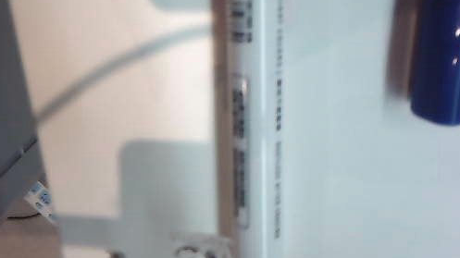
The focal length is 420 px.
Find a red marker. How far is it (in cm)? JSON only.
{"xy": [254, 82], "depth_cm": 10.8}
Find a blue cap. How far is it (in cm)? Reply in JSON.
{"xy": [459, 7], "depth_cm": 9.9}
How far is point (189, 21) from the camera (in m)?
0.122
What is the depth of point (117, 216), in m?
0.147
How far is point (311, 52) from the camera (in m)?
0.120
